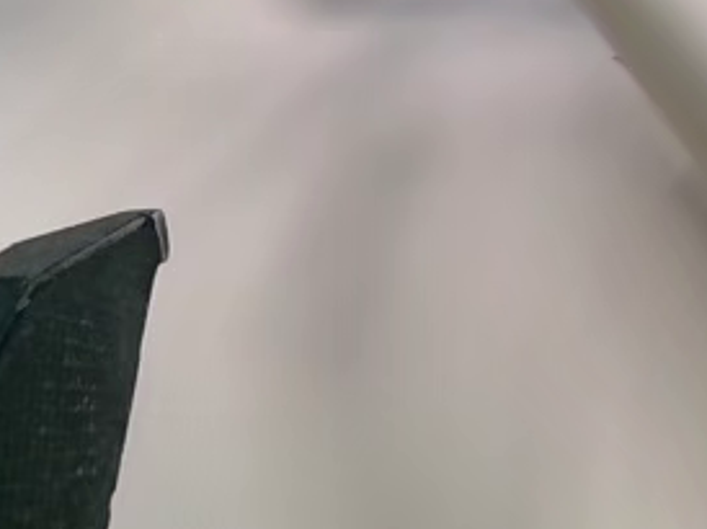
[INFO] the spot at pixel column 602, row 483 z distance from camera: 241 mm.
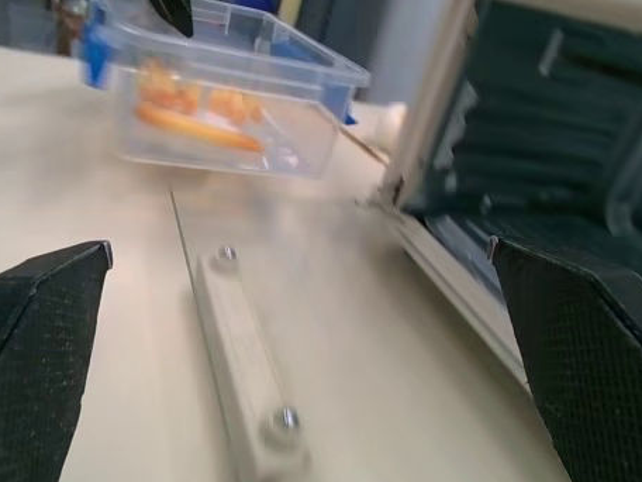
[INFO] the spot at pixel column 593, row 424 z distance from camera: 76 mm.
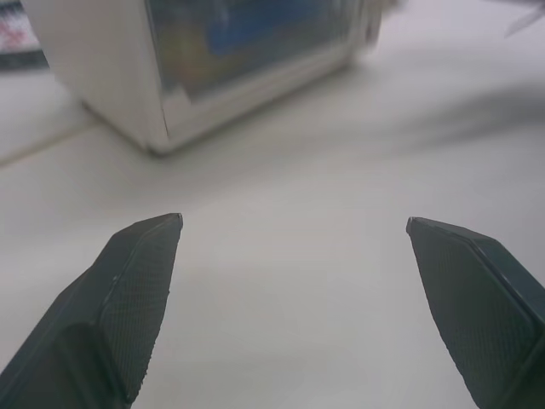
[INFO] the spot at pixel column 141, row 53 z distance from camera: 209 mm.
